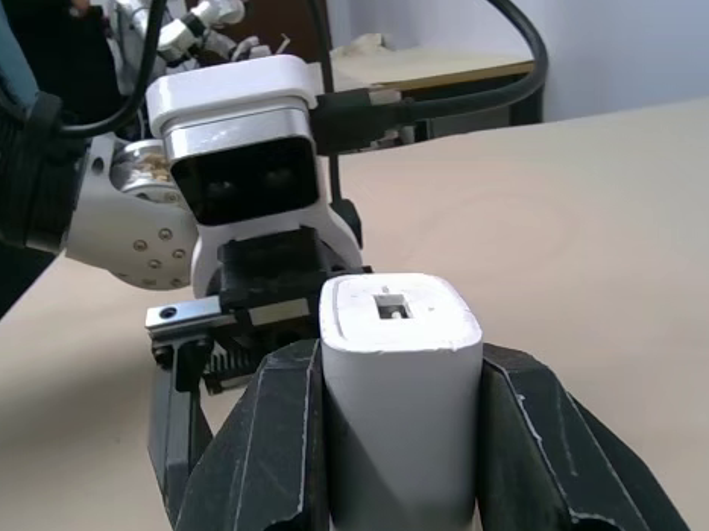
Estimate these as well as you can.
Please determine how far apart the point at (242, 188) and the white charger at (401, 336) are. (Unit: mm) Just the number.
108
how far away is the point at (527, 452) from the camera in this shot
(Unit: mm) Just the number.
66
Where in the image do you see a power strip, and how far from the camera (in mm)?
Power strip not visible.
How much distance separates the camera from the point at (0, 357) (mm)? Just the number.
349
